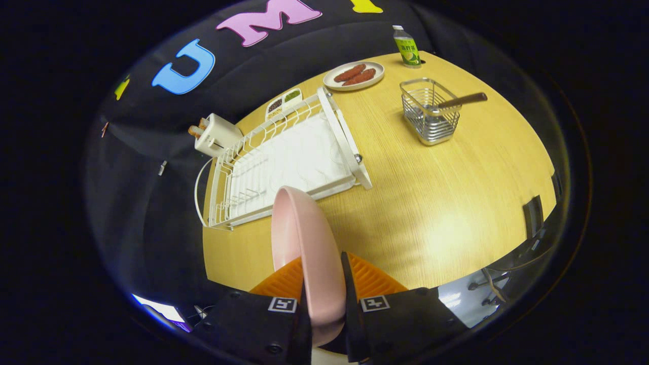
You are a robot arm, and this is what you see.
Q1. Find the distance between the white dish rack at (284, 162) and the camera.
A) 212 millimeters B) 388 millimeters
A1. B)

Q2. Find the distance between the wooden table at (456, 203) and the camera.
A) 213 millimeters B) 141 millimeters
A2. A)

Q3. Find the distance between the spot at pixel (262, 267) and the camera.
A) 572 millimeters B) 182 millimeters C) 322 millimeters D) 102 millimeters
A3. C)

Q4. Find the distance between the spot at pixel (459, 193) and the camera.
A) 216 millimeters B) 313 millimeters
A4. A)

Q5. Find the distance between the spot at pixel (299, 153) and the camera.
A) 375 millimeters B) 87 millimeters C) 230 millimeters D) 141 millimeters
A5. A)

